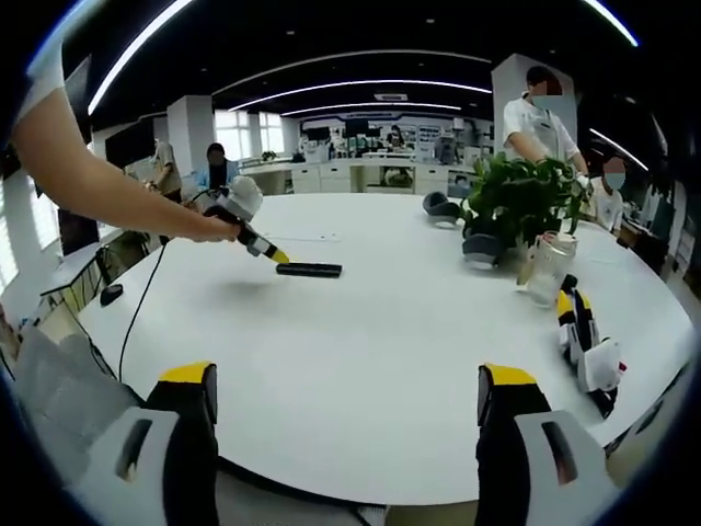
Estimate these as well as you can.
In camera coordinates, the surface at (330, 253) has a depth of 0.57 meters.
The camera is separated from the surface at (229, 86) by 2.29 meters.
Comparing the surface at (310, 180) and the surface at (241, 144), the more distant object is the surface at (241, 144).
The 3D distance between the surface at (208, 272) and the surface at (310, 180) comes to 2.11 meters.
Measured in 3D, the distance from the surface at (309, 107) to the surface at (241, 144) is 1.52 meters.
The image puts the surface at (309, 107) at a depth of 3.84 meters.
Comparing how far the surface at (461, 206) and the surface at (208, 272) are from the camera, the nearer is the surface at (208, 272).
